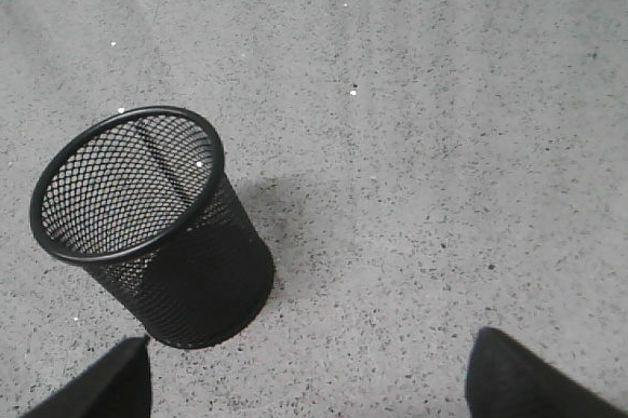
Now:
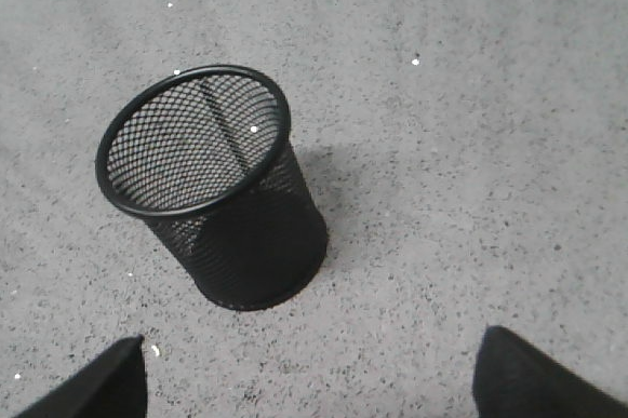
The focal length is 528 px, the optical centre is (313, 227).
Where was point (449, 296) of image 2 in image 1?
[392, 320]
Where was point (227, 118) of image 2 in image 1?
[166, 157]
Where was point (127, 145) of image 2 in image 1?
[63, 189]
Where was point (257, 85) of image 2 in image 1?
[192, 125]
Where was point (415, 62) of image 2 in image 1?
[353, 92]
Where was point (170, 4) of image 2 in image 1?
[113, 43]
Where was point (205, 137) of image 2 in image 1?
[146, 177]
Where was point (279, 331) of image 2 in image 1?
[228, 367]
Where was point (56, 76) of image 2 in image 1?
out of view
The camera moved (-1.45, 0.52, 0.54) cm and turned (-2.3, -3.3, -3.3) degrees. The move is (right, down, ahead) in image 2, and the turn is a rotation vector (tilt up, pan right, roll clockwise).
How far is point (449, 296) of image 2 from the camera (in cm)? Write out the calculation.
In image 1: (392, 320)
Lens distortion: small
Corrected for the turn = (392, 320) rotated by (2.3, 3.3, 3.3) degrees = (418, 304)
Parallax in x = 418 − 449 = -31 px
Pixels from centre = 418 − 313 = 105 px
Depth = (focal length × move right − pixels from centre × move ahead) ÷ parallax = (528 × (-1.45) − 105 × 0.54) ÷ (-31) = (-765.6 − 56.7) ÷ (-31) = -822.3 ÷ (-31) = 26.5 cm
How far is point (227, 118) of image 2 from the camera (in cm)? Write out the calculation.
In image 1: (166, 157)
Lens distortion: small
Corrected for the turn = (166, 157) rotated by (2.3, 3.3, 3.3) degrees = (202, 129)
Parallax in x = 202 − 227 = -25 px
Pixels from centre = 202 − 313 = -111 px
Depth = (focal length × move right − pixels from centre × move ahead) ÷ parallax = (528 × (-1.45) − (-111) × 0.54) ÷ (-25) = (-765.6 − (-59.94)) ÷ (-25) = -705.66 ÷ (-25) = 28.2 cm
